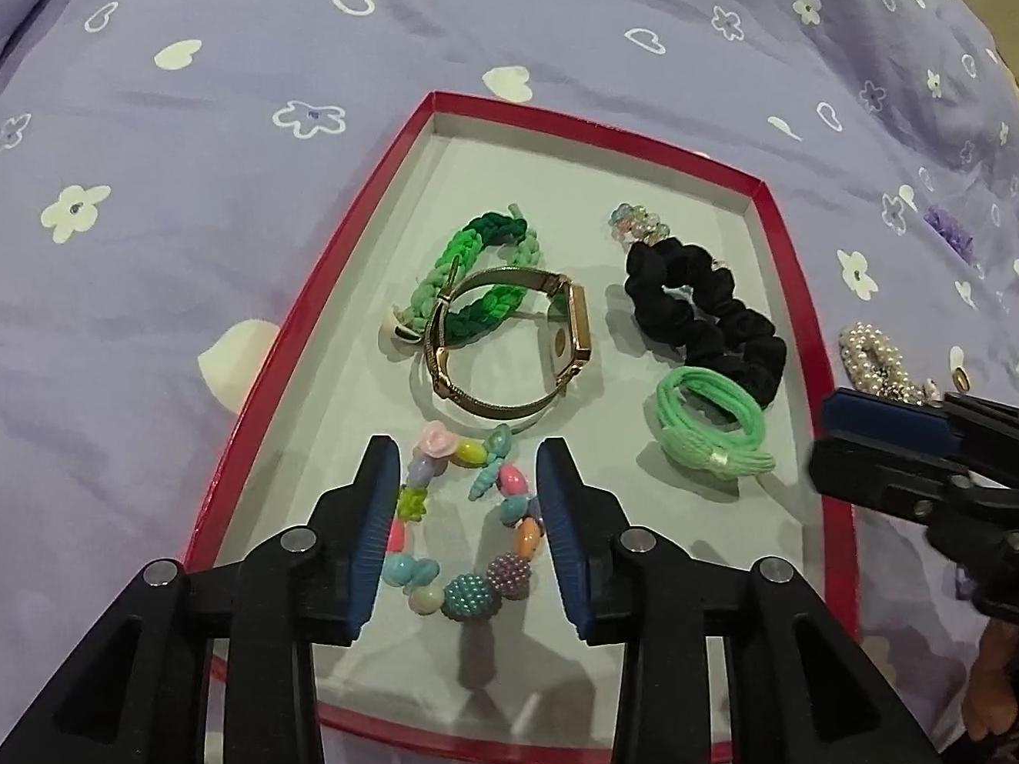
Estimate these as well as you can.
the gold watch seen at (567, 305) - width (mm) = 58
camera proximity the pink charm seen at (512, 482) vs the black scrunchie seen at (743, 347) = pink charm
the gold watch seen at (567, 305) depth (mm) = 170
